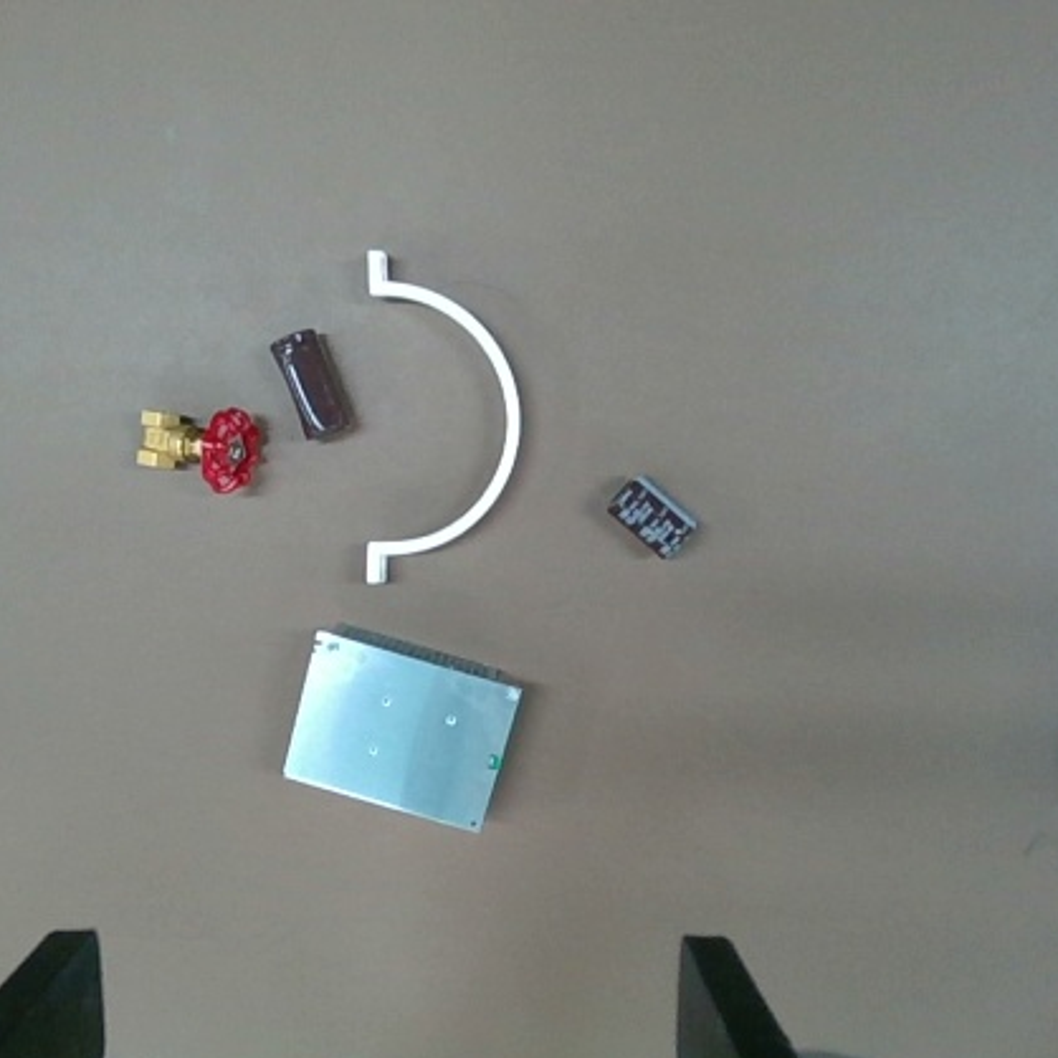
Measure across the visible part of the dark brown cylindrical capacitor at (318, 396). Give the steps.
True size ≈ 6.4 cm
Edge pixels: (293, 335), (334, 436)
Size in pixels = sqrt((334 - 293)^2 + (436 - 335)^2) = 109 px
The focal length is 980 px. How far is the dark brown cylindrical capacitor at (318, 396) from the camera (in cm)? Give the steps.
Depth = focal length * true size / size in pixels = 980 * 6.4 / 109 = 57.5 cm
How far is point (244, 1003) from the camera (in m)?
0.69
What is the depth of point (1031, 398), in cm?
57.6
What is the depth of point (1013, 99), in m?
0.55
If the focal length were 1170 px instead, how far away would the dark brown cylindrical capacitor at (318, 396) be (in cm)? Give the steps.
Depth = focal length * true size / size in pixels = 1170 * 6.4 / 109 = 68.7 cm
